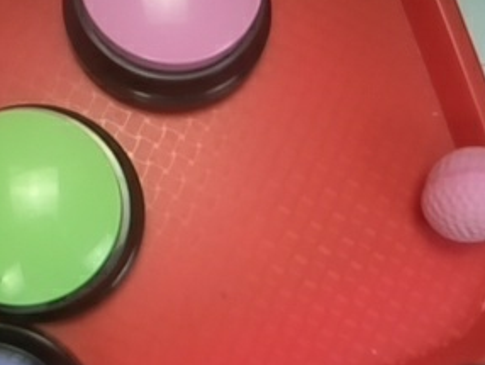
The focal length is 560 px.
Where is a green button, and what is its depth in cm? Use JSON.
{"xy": [27, 196], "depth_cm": 20.0}
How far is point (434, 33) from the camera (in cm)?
25.3
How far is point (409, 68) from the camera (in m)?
0.259
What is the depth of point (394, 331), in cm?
25.4
